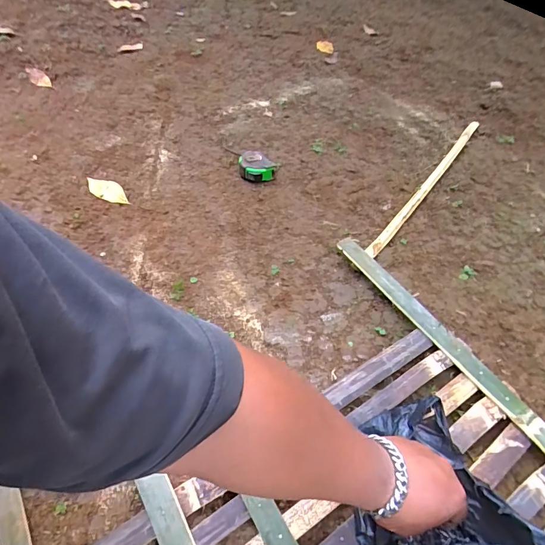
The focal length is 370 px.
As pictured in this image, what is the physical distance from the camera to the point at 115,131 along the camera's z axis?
0.929 meters

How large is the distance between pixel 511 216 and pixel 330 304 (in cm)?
48.5

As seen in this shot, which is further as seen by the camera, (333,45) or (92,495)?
(333,45)

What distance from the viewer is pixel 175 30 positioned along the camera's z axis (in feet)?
4.451

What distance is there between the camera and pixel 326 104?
1.023 meters

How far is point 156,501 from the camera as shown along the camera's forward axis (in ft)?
1.338

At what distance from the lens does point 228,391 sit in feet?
0.654

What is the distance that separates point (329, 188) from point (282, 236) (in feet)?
0.612

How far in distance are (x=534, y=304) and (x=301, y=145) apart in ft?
1.951

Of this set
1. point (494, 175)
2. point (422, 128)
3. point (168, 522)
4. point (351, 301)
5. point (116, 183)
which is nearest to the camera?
point (168, 522)

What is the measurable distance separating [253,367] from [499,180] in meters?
0.887

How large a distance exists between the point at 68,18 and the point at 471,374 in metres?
1.793

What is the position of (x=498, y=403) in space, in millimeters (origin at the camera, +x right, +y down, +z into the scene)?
(306, 177, 501)

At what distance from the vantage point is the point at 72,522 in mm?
416

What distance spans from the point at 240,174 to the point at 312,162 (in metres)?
0.181

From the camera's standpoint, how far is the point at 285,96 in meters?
1.058

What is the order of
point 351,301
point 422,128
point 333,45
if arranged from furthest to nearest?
point 333,45 → point 422,128 → point 351,301

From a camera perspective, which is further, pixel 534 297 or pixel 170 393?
pixel 534 297

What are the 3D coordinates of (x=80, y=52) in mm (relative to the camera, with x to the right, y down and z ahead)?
(-626, -717, 1204)

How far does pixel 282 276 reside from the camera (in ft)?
2.136

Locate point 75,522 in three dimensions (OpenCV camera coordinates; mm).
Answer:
(-223, 282, 417)

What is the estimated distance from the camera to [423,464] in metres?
0.355

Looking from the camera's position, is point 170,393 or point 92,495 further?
point 92,495
